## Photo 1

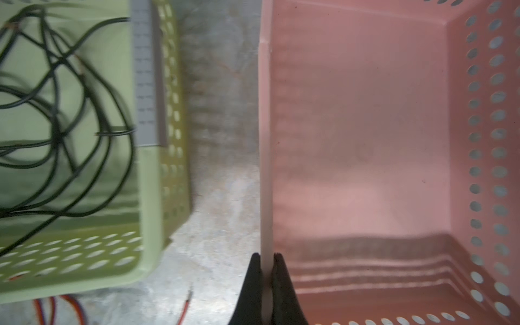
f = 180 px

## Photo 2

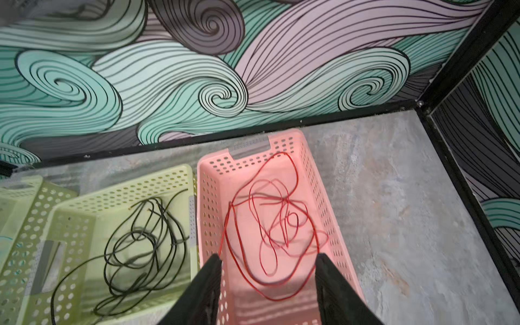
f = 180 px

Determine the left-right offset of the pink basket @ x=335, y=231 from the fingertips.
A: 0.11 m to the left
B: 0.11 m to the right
B: 0.11 m to the right
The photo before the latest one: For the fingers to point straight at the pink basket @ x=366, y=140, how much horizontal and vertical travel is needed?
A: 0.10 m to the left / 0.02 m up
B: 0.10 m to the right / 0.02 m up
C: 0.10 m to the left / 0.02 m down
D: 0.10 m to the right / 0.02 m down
B: 0.10 m to the right / 0.02 m up
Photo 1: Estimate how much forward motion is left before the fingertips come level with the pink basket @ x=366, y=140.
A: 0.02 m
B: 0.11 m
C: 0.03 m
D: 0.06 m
B: 0.11 m
